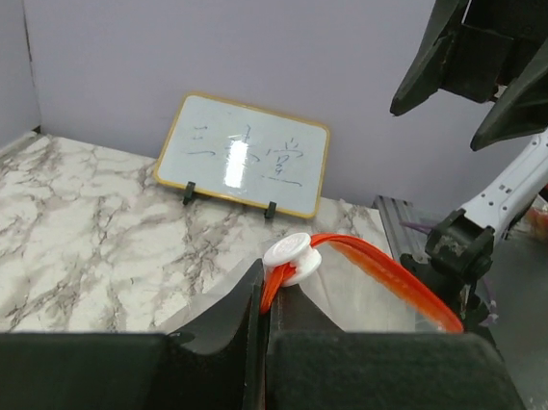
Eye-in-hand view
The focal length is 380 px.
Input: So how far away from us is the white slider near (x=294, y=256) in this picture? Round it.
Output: 11 centimeters
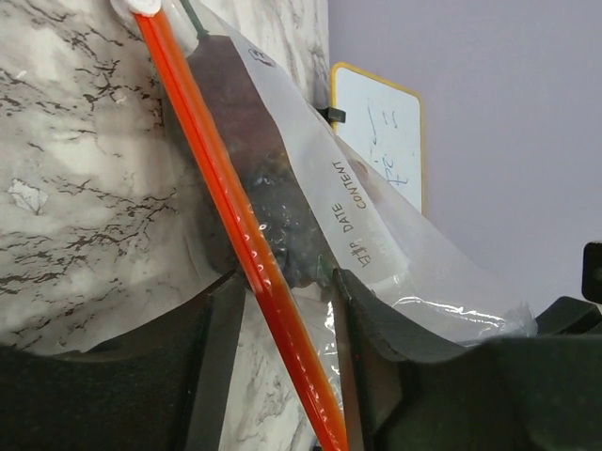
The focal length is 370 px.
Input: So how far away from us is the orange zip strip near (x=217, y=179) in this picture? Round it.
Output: 14 centimeters
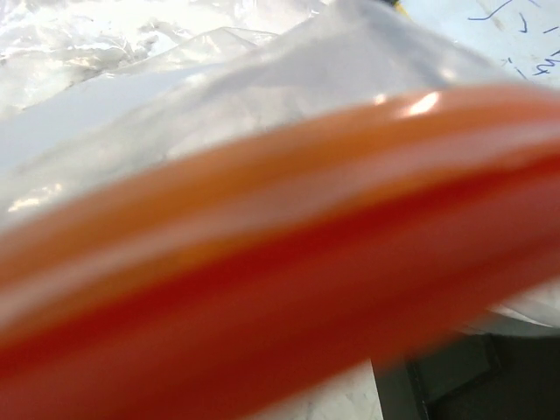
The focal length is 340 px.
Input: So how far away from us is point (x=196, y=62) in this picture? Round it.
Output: 22 centimeters
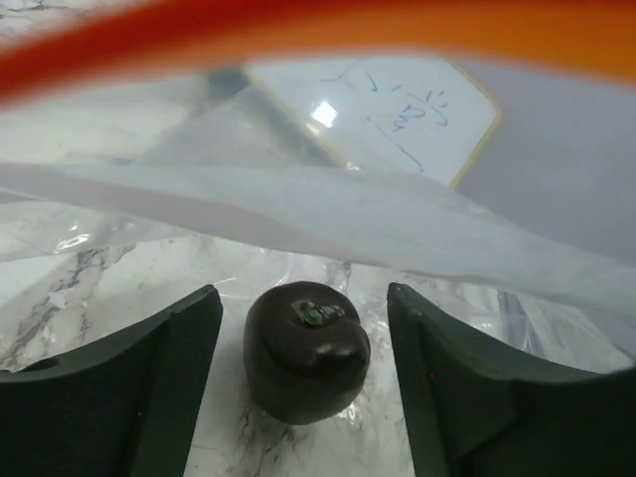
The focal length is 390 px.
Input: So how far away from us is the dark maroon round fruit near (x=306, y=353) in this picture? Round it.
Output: 14 centimeters
